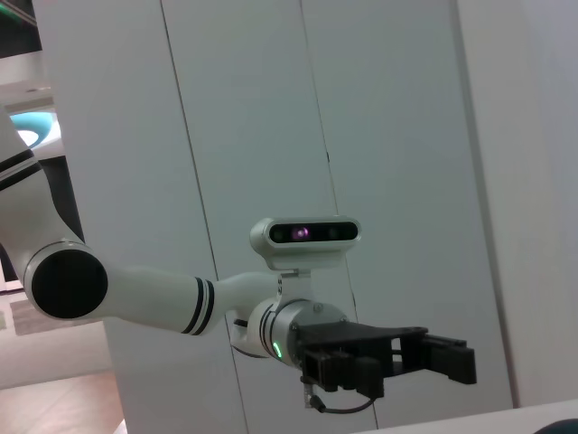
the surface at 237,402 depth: 1503 millimetres
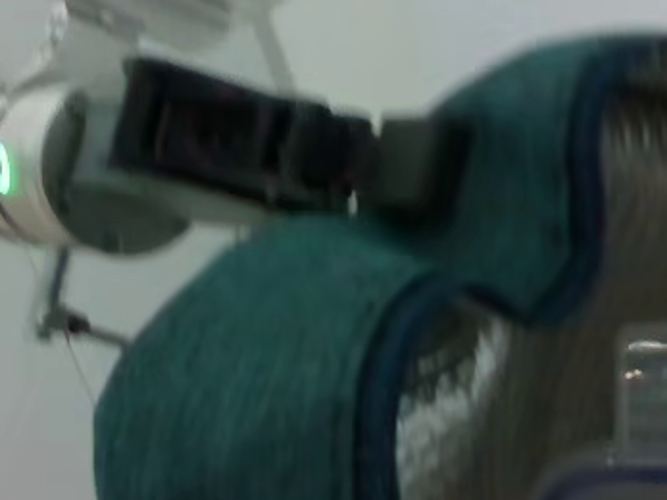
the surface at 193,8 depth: 396 millimetres
